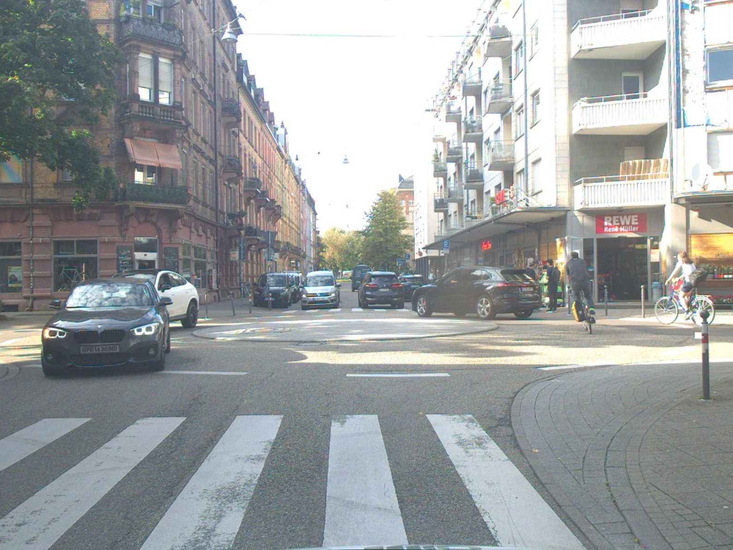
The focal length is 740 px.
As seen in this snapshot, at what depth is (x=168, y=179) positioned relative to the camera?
3452 centimetres

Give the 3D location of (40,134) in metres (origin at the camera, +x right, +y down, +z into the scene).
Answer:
(-12.32, -5.04, 28.20)

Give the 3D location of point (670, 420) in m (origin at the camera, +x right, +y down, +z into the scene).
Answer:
(2.94, 1.34, 7.10)

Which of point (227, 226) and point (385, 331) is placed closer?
point (385, 331)

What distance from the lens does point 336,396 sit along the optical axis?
29.4 ft

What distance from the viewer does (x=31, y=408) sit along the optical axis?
8.40 metres

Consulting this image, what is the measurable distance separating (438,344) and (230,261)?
125 ft

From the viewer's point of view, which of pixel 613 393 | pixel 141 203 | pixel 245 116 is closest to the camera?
pixel 613 393

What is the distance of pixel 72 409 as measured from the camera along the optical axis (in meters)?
8.26

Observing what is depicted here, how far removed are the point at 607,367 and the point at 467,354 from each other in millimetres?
2504

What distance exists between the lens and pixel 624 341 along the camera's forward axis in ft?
48.6

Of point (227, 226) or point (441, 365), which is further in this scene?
point (227, 226)

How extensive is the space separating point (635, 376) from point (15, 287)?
29516 mm

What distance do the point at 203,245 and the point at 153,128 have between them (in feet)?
28.6

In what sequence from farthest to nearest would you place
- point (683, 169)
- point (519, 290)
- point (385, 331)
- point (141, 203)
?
1. point (141, 203)
2. point (683, 169)
3. point (519, 290)
4. point (385, 331)

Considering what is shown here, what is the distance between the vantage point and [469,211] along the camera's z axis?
4314cm

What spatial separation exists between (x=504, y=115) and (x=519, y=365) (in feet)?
88.5

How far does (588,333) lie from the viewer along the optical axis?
1660 centimetres

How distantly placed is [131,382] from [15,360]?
4934mm

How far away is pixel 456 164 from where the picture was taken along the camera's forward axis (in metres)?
52.7

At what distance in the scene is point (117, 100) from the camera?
92.4ft

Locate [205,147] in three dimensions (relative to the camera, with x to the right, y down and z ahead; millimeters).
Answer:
(-9116, -6880, 42172)

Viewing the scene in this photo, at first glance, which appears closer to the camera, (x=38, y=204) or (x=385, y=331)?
(x=385, y=331)
